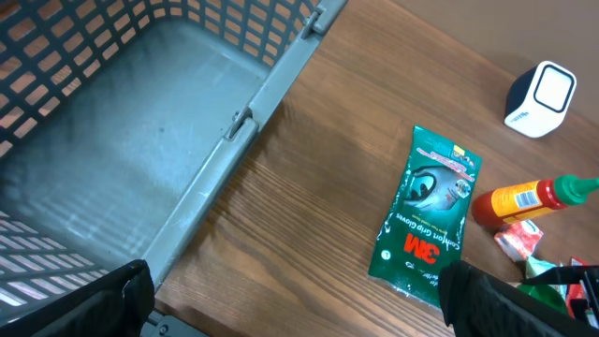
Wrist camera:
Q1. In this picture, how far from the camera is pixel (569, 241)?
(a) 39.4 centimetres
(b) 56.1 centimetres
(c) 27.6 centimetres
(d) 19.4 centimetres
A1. b

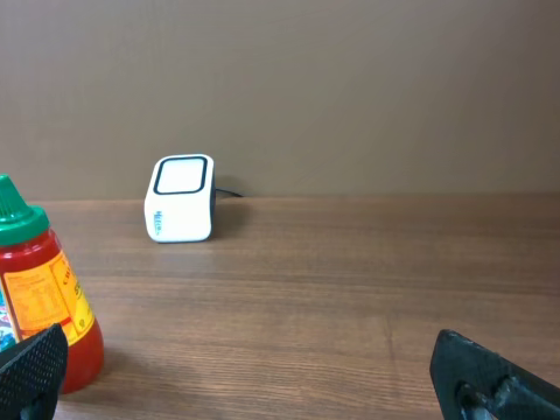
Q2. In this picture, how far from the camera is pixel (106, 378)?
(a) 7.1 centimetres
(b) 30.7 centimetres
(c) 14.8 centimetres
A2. b

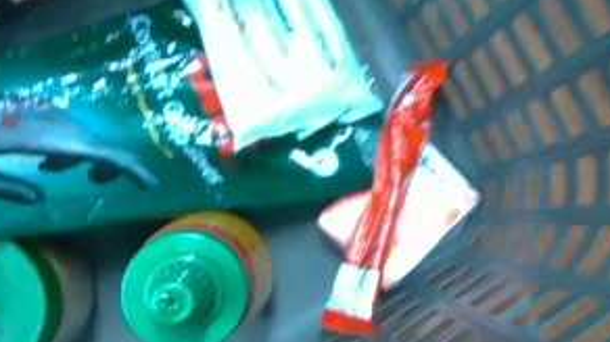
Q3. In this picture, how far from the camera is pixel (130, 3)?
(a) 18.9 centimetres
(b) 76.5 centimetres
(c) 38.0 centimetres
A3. c

